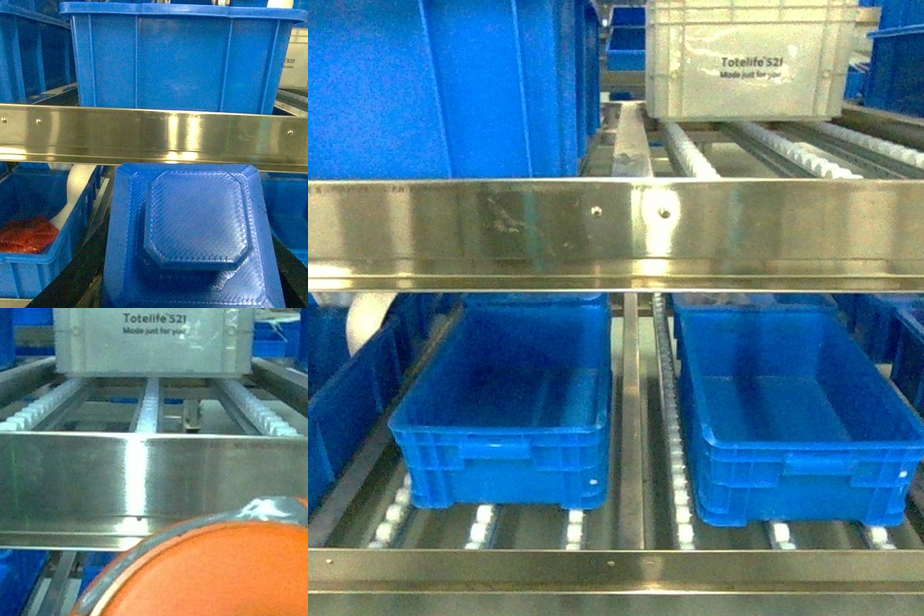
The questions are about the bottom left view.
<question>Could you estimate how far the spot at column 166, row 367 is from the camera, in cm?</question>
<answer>107.6 centimeters.</answer>
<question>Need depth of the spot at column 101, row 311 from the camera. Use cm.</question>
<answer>104.9 centimeters.</answer>
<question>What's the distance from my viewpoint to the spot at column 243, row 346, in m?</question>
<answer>1.063 meters.</answer>
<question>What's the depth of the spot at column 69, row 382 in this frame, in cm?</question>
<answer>100.5 centimeters.</answer>
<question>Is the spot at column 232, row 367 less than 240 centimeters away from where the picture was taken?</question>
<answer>Yes.</answer>
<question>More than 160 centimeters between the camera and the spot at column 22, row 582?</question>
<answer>No.</answer>
